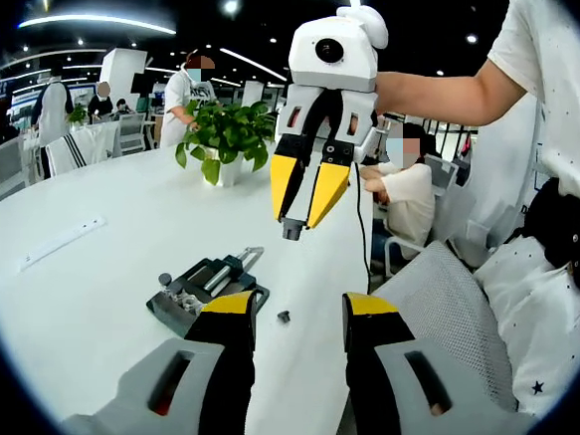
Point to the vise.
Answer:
(203, 290)

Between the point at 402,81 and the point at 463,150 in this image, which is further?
the point at 463,150

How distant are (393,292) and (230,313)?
311 mm

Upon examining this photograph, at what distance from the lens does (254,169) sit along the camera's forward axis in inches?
27.31

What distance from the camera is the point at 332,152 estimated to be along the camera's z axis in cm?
14.8

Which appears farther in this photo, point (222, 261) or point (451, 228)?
point (451, 228)

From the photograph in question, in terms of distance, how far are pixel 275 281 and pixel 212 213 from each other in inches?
10.83

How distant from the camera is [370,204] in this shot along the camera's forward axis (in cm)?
80.8

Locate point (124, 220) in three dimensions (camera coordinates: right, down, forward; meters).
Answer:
(-0.409, 0.014, 0.402)

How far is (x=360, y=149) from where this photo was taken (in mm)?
148

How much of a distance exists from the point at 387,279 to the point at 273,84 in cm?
561.2

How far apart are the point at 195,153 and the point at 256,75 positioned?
5568 mm

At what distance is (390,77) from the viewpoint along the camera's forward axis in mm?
202

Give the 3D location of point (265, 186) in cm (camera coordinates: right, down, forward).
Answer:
(-9.4, -11.7, 78.6)

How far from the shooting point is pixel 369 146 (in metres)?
0.155

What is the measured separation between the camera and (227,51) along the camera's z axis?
4102 mm

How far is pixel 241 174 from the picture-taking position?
34.12 inches

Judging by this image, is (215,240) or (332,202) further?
(215,240)
